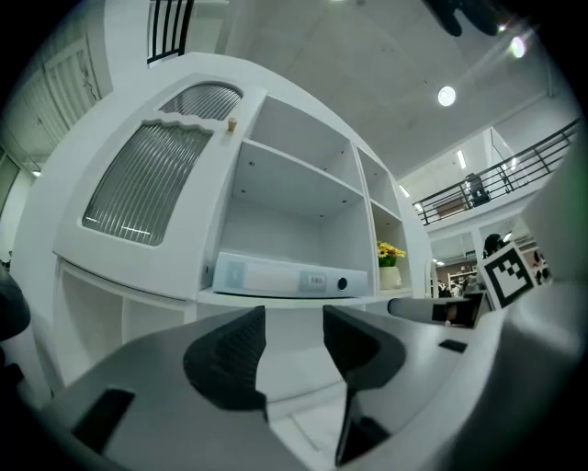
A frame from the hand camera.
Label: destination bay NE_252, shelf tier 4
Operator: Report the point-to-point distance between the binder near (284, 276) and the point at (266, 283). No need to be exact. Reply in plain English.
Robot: They're about 3 cm apart.
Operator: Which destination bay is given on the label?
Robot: The destination bay is NE_252.
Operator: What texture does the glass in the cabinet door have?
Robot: Ribbed, with vertical ridges
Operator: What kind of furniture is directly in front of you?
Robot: A white shelving cabinet
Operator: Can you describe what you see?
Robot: Your gripper is in front of a white cabinet with open shelves, a pale box-like binder lying on one of them and yellow flowers in a pot nearby, inside a bright building with a railed upper level.
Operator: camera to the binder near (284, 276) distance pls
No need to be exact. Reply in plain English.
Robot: 23 cm, roughly.
